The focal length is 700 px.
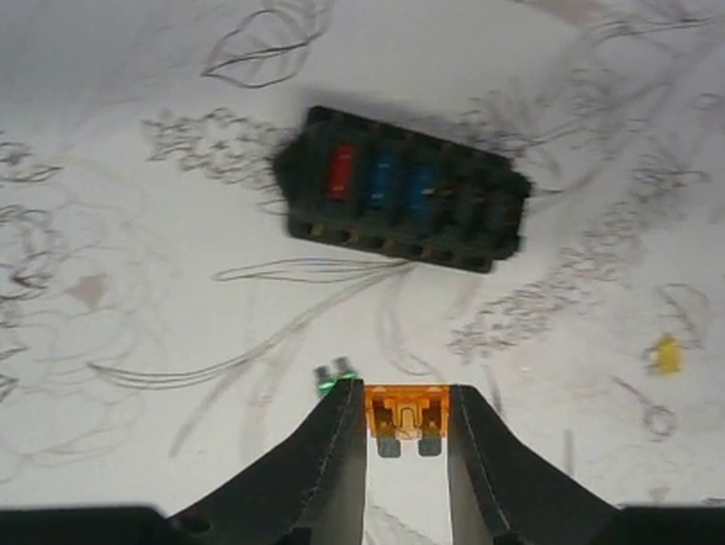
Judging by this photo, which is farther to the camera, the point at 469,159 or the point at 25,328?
the point at 469,159

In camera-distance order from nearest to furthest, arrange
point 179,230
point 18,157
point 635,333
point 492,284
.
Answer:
1. point 18,157
2. point 179,230
3. point 492,284
4. point 635,333

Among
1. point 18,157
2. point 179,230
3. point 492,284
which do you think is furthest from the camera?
point 492,284

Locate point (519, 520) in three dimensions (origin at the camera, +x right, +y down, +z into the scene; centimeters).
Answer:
(1.7, 2.7, 7.3)

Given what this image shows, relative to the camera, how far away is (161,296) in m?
0.270

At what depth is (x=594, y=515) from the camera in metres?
0.075

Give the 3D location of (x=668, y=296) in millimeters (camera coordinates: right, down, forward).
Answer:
(162, 13, 357)

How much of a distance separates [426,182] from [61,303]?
0.141 meters

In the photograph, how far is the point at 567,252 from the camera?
331mm

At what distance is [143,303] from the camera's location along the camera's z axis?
269 mm

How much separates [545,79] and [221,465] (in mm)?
221

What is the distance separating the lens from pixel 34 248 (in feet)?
0.835

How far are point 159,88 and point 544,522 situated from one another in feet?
0.759

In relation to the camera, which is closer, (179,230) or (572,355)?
(179,230)

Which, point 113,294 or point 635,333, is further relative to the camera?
point 635,333

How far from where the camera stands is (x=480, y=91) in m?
0.307

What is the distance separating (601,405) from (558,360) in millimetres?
38

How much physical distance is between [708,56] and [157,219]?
28.0 cm

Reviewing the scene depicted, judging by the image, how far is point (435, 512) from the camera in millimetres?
321

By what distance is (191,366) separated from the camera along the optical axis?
0.277 m

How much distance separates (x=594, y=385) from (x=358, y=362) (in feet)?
0.423

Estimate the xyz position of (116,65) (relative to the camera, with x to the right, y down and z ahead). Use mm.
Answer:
(-86, -73, 257)

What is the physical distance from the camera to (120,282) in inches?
10.43
